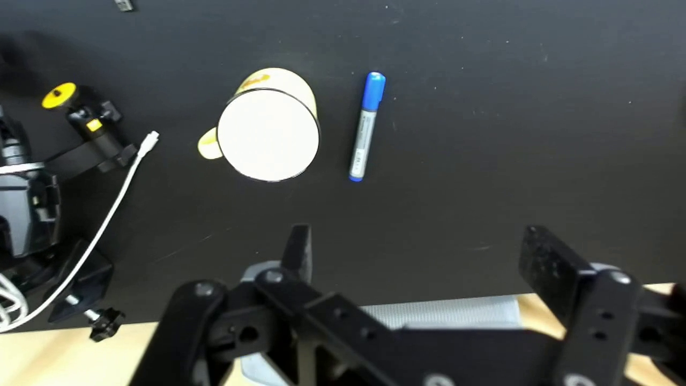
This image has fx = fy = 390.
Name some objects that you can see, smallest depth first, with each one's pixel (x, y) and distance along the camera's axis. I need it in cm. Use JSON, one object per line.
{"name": "blue marker", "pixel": [375, 83], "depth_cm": 41.7}
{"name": "white cable", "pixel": [151, 138], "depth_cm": 44.4}

